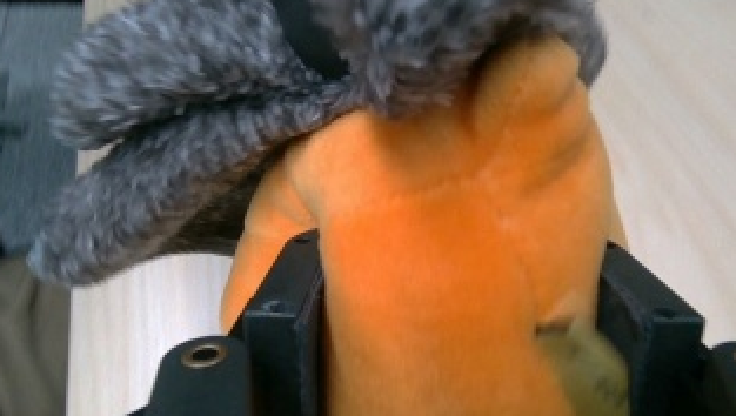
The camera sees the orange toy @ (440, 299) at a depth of 0.07 m.
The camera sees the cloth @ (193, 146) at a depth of 0.11 m.
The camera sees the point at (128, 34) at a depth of 0.10 m.
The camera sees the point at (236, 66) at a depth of 0.10 m.
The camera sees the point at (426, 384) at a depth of 0.07 m.
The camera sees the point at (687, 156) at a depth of 0.25 m.
